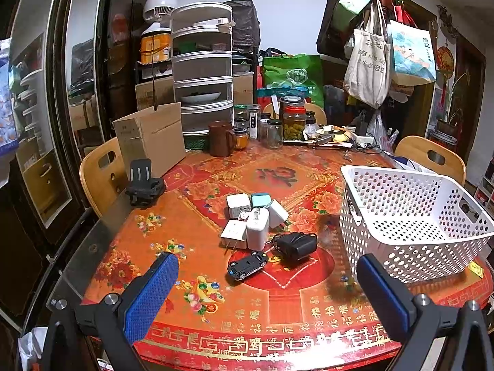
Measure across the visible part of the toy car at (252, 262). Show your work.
Real size ≈ 7.8 cm
Endpoints: (228, 275), (267, 255)
Size in the image = √((267 - 228)² + (275 - 255)²) = 44 px
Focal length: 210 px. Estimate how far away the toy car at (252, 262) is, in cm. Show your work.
Distance = focal length × real size / size in the image = 210 × 7.8 / 44 = 37.2 cm
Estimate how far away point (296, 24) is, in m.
1.42
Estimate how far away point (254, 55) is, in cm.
120.7
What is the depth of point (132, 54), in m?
1.08
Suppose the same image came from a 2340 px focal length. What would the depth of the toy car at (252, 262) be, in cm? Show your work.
Distance = focal length × real size / size in the image = 2340 × 7.8 / 44 = 414.8 cm
